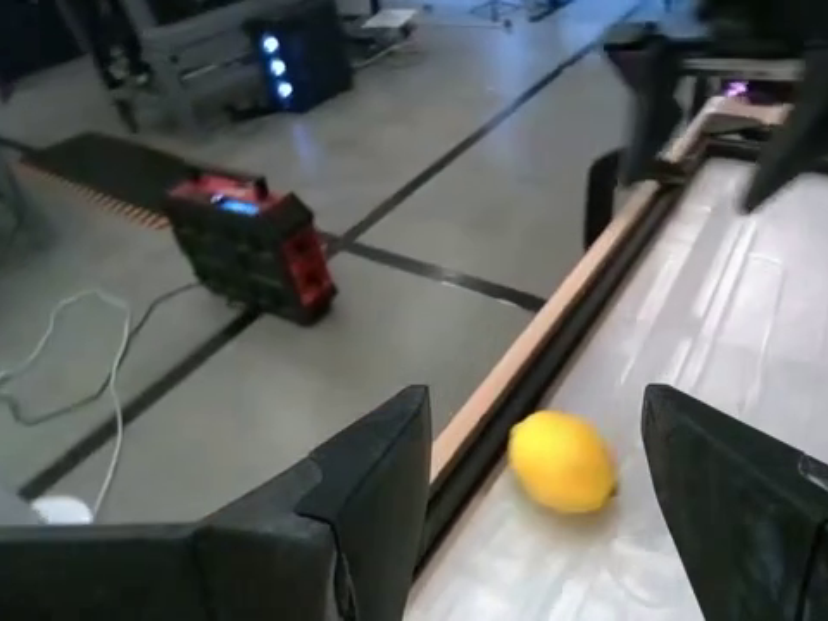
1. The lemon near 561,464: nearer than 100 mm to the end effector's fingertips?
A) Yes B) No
B) No
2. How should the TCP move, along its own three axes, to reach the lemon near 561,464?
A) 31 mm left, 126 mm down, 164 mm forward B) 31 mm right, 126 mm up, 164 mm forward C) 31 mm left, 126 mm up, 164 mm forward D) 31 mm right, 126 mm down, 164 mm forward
D) 31 mm right, 126 mm down, 164 mm forward
